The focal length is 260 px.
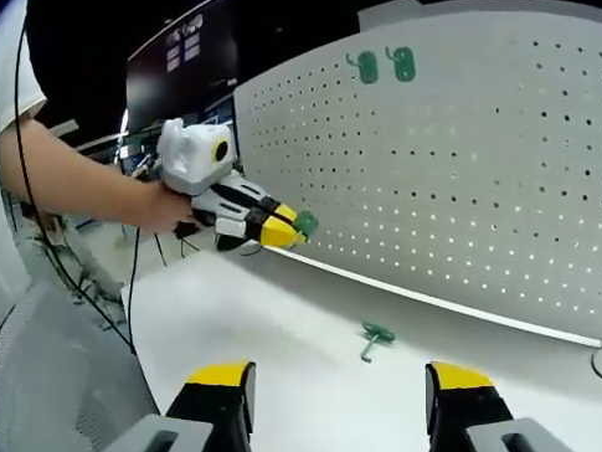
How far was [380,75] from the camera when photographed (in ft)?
0.903

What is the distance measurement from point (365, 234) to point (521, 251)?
0.220 metres

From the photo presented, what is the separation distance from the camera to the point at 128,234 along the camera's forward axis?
355.2cm

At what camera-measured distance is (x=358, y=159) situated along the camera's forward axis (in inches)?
13.56

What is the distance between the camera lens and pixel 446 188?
0.264 metres

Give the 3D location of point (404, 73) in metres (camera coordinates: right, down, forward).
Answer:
(0.113, -0.181, 0.253)

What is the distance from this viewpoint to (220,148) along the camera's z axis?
10.44 inches

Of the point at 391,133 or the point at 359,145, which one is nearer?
the point at 391,133

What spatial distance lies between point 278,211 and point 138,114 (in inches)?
36.52

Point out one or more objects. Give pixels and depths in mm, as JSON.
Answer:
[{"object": "pegboard", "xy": [471, 173], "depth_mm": 236}, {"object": "white table", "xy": [333, 433], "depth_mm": 177}]

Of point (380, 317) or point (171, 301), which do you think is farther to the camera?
point (171, 301)

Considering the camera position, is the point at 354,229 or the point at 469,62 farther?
the point at 354,229

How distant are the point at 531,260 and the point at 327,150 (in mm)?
313

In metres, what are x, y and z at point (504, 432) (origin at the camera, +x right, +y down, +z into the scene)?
(0.048, 0.051, 0.034)

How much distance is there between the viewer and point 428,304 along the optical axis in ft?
1.052

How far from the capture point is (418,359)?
23.7cm

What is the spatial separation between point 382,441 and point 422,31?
41.5cm

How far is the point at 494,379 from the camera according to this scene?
0.178 meters
